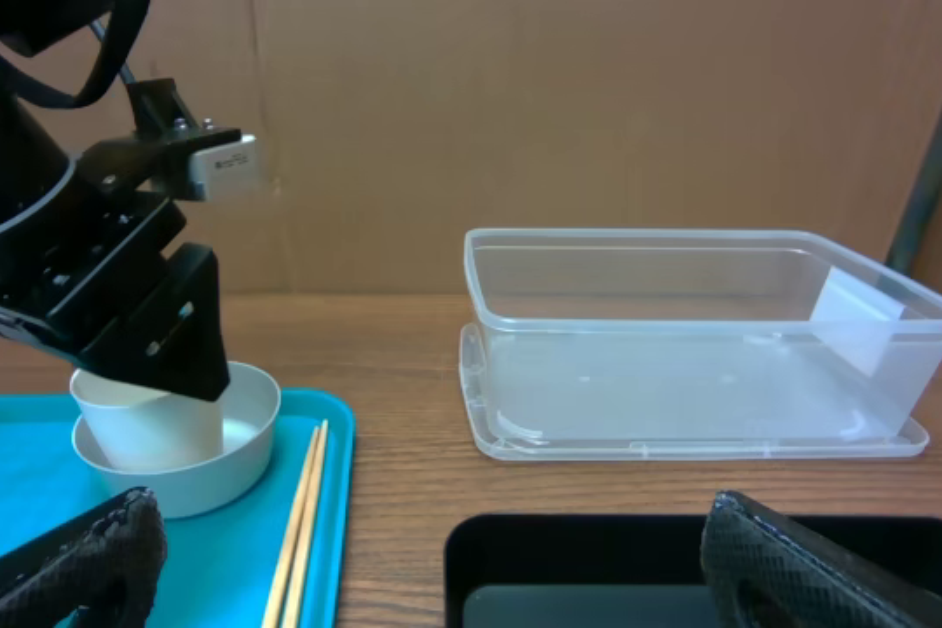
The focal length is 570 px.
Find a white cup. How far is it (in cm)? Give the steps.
Pixel: (154, 426)
Endpoints: (84, 416), (223, 450)
Size in the image = √((223 - 84)² + (450 - 416)²) = 143 px
True size ≈ 7.8 cm
Depth = focal length · true size / size in the image = 570 · 7.8 / 143 = 31.1 cm
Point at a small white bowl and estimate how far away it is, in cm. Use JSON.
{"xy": [197, 487], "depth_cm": 32.2}
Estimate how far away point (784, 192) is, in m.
0.594
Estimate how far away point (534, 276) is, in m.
0.502
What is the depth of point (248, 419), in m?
0.398
